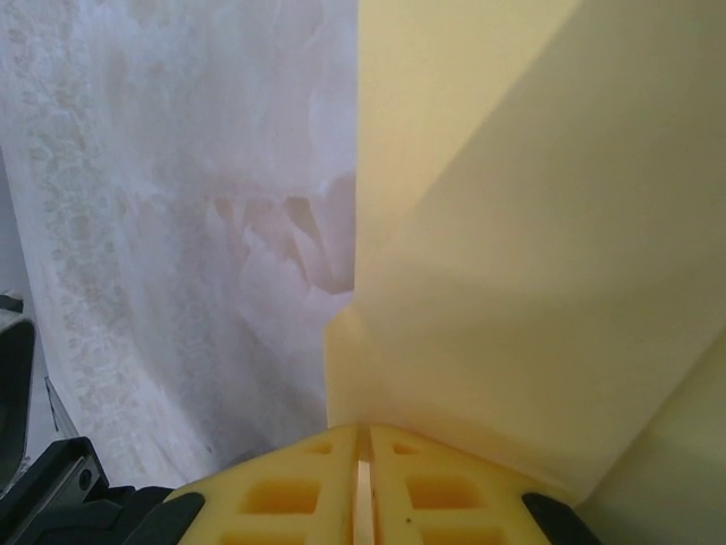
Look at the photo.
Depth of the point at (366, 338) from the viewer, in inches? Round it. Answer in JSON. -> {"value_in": 3}
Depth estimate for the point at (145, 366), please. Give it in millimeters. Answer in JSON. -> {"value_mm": 213}
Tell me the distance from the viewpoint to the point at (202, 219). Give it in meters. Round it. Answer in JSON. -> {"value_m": 0.14}
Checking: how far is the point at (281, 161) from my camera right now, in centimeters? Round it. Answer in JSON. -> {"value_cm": 10}
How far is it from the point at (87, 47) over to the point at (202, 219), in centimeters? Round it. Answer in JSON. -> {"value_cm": 11}
